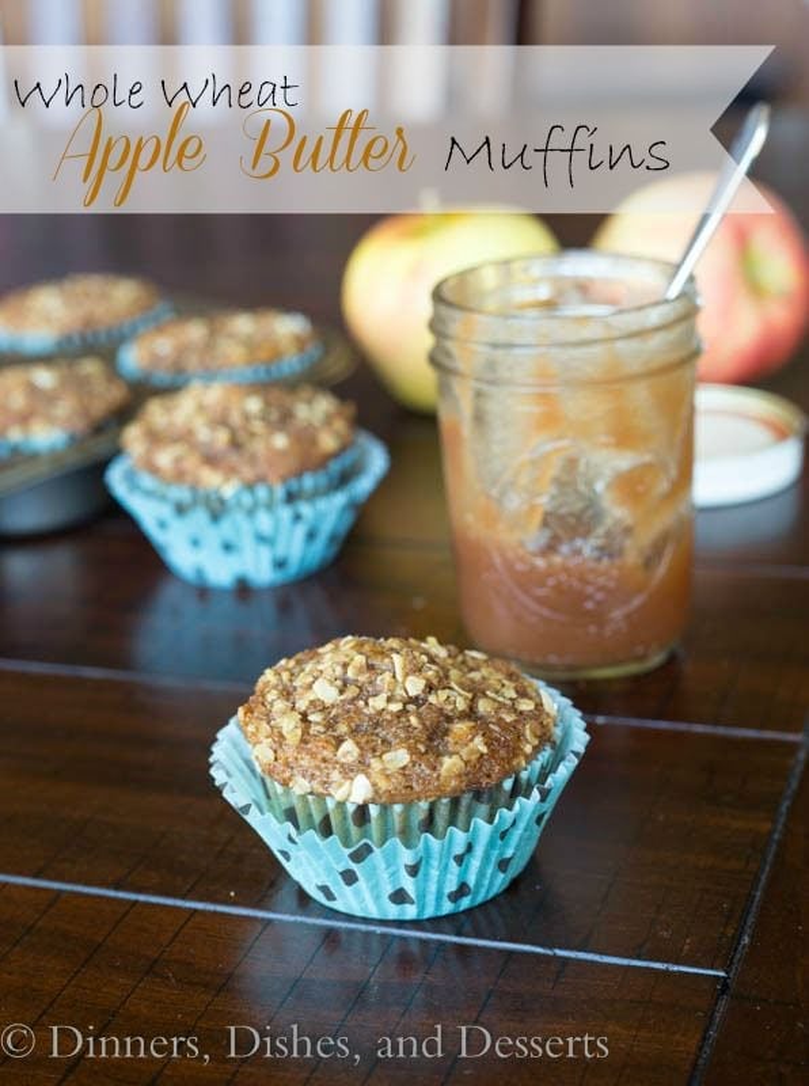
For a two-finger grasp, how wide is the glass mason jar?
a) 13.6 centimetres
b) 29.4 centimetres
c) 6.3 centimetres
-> c
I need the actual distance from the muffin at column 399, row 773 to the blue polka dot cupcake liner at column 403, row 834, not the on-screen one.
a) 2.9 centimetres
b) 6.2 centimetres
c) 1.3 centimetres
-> c
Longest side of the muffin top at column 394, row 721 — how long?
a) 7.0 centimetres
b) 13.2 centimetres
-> a
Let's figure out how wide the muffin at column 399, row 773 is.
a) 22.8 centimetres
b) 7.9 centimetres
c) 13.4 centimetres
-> b
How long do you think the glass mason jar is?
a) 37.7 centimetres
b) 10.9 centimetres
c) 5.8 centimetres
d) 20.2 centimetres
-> b
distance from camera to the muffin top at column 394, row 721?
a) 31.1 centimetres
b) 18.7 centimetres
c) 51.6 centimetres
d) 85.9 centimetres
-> c
